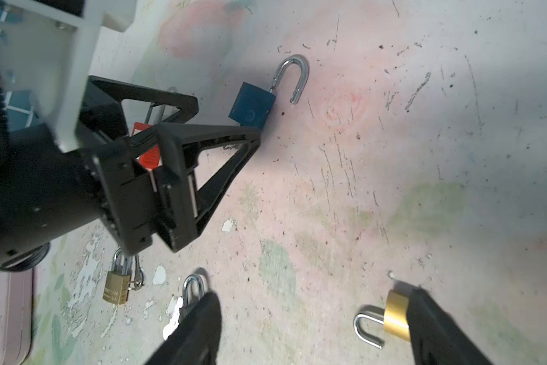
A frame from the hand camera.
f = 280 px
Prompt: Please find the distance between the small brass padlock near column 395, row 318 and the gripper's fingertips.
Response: 0.088 metres

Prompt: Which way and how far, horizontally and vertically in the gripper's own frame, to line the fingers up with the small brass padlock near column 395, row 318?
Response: right by 0.050 metres / down by 0.063 metres

